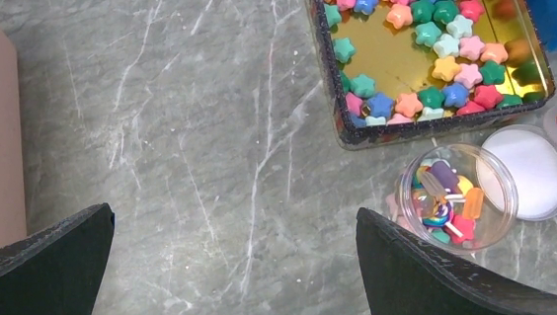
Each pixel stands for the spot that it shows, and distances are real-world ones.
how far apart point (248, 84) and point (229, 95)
~21 millimeters
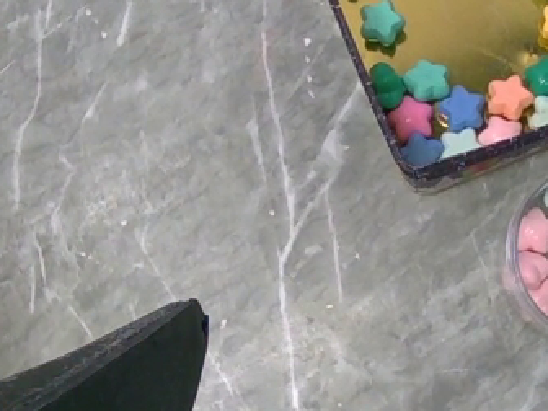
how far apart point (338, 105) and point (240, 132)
~54 millimeters
